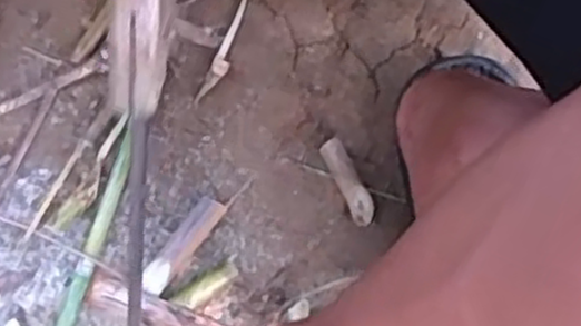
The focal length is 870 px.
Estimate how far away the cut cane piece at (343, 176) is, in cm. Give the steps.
Edges: (327, 139), (370, 224)
True span ≈ 6.5 cm
Span in pixels = √((370 - 327)² + (224 - 139)²) = 95 px
Depth = focal length · true span / span in pixels = 870 · 6.5 / 95 = 59.5 cm
